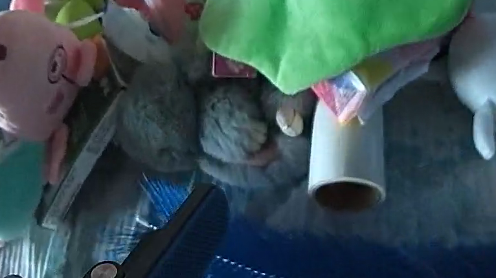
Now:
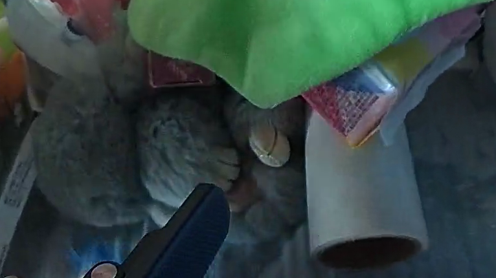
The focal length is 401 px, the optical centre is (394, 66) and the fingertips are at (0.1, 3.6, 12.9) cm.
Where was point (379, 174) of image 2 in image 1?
[358, 144]
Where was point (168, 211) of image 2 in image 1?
[213, 162]
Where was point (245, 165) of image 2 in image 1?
[270, 134]
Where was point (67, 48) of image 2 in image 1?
[150, 45]
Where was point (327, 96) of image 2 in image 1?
[328, 90]
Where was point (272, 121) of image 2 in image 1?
[293, 105]
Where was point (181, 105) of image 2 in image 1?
[232, 90]
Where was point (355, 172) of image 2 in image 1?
[341, 141]
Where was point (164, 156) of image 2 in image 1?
[217, 123]
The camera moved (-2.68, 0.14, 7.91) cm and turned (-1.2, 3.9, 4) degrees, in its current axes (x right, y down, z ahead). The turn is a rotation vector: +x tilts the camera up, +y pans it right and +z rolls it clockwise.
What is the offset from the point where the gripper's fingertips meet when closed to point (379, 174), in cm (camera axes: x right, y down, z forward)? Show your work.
Match in image 1: (358, 144)
Lens distortion: small
With the camera's turn undone = (358, 144) rotated by (1.2, -3.9, -4) degrees = (336, 139)
Shift in x = 336 - 379 = -43 px
Pixels from centre = 336 - 394 = -58 px
Depth = (focal length * move right - pixels from centre * move ahead) / shift = (401 * (-2.68) - (-58) * 7.91) / (-43) = (-1074.68 - (-458.78)) / (-43) = -615.9 / (-43) = 14.3 cm
Right of the camera = (x - centre x) * depth / focal length = (379 - 394) * 14.3 / 401 = -0.5 cm
Down from the camera = (y - centre y) * depth / focal length = (174 - 66) * 14.3 / 401 = 3.9 cm
From the fingertips = (right, down, depth) - fingertips = (-0.5, 3.9, 14.3) - (0.1, 3.6, 12.9) = (-0.6, 0.3, 1.4) cm
Would closing now pinch that exact spot? maybe
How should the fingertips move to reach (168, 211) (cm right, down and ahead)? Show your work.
Match in image 1: (213, 162)
Lens distortion: too large to triangulate
Depth by eye: about 15.5 cm
Right of the camera: about -10.5 cm
Down from the camera: about 6.7 cm
From the fingertips = (right, down, depth) - fingertips = (-10.5, 6.7, 15.5) - (0.1, 3.6, 12.9) = (-10.6, 3.1, 2.6) cm
Would closing now pinch that exact spot? no
